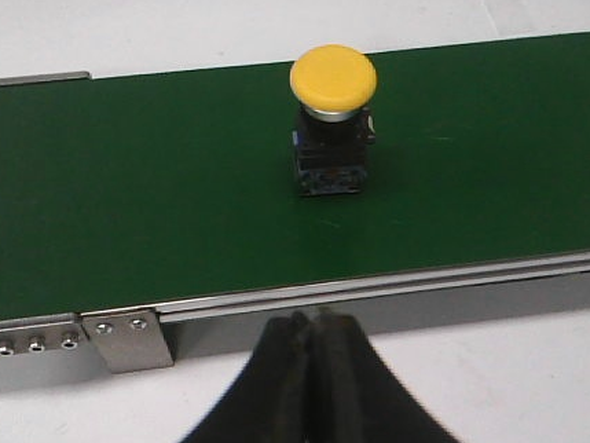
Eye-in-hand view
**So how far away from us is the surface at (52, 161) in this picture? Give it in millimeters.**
362 millimeters

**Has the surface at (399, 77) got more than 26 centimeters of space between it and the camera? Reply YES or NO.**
YES

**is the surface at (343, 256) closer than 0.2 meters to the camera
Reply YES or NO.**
NO

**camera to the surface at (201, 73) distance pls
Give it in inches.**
15.6 inches

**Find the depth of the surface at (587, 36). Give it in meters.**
0.406 meters

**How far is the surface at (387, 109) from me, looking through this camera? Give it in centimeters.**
37.9 centimeters

